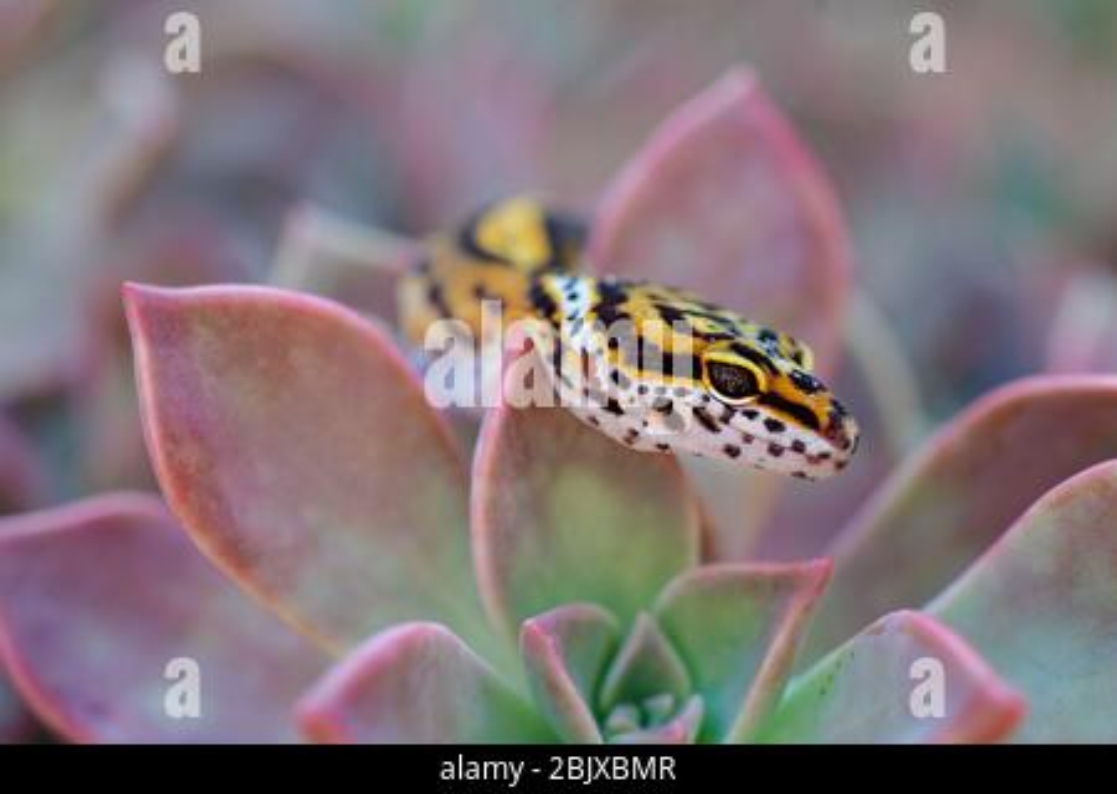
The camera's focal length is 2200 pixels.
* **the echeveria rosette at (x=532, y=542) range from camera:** 20.2 cm
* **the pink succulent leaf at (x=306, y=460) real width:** 2.5 cm
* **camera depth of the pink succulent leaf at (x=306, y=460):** 20.3 cm
